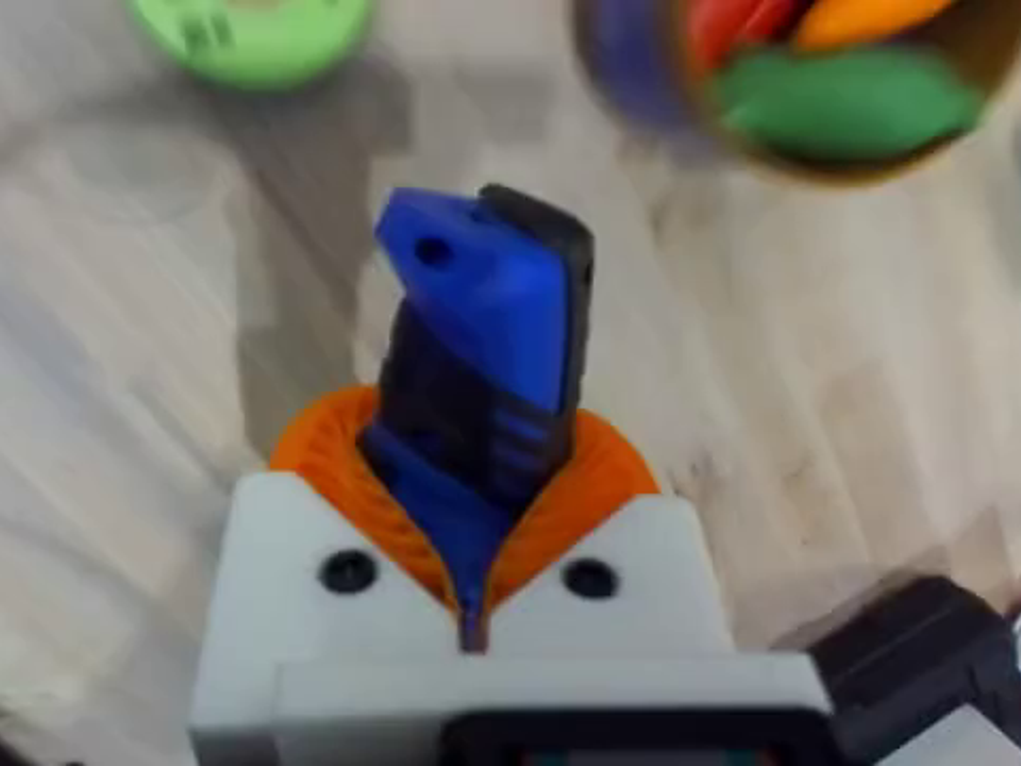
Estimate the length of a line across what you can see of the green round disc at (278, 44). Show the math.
Physical size ≈ 6.8 cm
Endpoints: (158, 44), (358, 44)
Size in the image = 358 - 158 = 200 px
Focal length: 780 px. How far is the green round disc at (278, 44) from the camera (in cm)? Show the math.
Distance from the camera = focal length * physical size / size in the image = 780 * 6.8 / 200 = 26.5 cm
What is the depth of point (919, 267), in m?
0.42
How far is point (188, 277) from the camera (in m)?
0.31
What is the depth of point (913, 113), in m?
0.26
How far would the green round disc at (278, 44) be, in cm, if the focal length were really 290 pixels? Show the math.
Distance from the camera = focal length * physical size / size in the image = 290 * 6.8 / 200 = 9.9 cm
